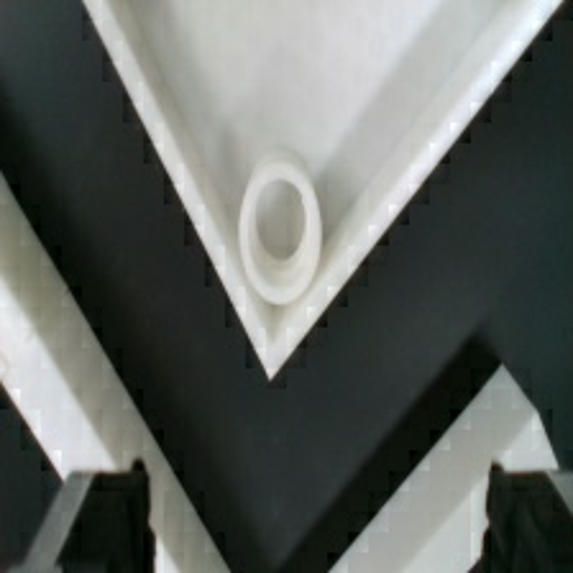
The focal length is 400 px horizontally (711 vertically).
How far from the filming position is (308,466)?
0.208 metres

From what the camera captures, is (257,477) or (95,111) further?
(257,477)

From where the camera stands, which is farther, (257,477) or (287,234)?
(257,477)

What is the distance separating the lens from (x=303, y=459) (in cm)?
20.7

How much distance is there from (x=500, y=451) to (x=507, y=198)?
6.6 centimetres

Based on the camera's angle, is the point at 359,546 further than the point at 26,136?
Yes

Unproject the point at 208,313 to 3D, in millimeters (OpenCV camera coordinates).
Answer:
(-39, 8, 192)

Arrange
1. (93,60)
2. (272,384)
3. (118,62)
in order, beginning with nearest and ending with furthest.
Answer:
(118,62), (93,60), (272,384)

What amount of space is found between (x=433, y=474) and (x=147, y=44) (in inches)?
6.62

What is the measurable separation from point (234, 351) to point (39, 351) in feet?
0.264

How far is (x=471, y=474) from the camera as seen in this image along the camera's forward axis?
0.181 m

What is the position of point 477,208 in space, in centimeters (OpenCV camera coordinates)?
(8.7, -1.9, 19.0)

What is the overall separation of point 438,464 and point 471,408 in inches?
0.91

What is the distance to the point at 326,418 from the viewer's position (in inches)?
8.03

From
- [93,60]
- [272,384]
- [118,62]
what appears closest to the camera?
[118,62]

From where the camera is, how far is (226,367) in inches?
7.74

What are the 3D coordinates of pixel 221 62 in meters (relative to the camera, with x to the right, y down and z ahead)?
(-0.029, -0.053, 0.172)

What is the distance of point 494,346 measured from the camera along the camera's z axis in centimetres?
20.2

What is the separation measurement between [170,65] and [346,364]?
0.112 meters

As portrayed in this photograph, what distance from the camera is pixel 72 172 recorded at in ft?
0.586

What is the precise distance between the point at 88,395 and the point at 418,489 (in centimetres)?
15.1

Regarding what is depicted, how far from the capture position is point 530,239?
0.636 ft

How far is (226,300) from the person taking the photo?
19.1cm
